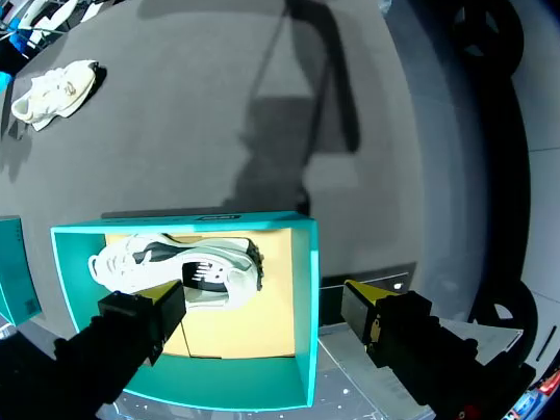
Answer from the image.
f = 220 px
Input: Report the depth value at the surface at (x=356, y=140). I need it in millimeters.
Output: 361 mm from the camera.
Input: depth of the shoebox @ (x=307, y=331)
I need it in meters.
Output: Depth: 0.248 m.
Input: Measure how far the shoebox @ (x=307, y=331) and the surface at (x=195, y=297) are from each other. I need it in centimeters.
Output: It's about 15.3 cm.
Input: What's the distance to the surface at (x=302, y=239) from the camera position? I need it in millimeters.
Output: 272 mm or so.
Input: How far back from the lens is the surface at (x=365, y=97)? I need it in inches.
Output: It's roughly 14.1 in from the lens.
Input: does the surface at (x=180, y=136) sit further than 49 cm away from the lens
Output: no
